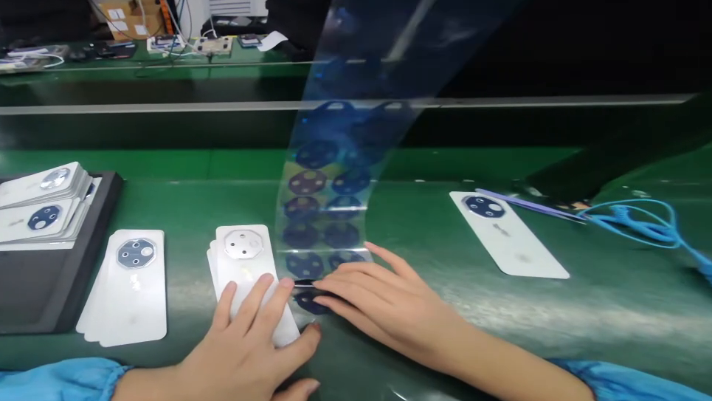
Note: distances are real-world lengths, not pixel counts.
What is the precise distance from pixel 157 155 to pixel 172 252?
33.1 cm

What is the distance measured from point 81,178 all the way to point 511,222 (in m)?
0.661

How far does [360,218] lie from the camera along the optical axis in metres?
0.385

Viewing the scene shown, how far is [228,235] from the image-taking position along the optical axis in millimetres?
295

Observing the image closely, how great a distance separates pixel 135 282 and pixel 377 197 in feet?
1.323

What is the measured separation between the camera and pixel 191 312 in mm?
228

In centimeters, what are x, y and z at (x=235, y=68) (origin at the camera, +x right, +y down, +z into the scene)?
(-34.7, -57.6, 68.9)

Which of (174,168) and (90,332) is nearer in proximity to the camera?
(90,332)

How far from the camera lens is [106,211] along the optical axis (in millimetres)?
228

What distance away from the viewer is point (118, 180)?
0.878ft

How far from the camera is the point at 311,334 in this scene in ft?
0.847

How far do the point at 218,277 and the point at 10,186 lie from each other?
40.6cm

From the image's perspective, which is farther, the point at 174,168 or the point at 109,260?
the point at 174,168

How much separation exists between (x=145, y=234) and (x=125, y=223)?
0.049 m

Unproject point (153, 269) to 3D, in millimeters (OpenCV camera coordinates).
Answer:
(-234, 123, 229)

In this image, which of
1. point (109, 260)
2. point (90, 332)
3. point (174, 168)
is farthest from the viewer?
point (174, 168)

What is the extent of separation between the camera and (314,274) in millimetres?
329

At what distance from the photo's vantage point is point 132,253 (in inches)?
8.82

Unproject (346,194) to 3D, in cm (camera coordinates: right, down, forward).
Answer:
(-1.0, -1.1, 35.7)

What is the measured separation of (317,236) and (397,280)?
4.46 inches

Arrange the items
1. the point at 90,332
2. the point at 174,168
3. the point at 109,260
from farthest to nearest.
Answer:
the point at 174,168
the point at 109,260
the point at 90,332

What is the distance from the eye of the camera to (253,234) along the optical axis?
1.024 feet
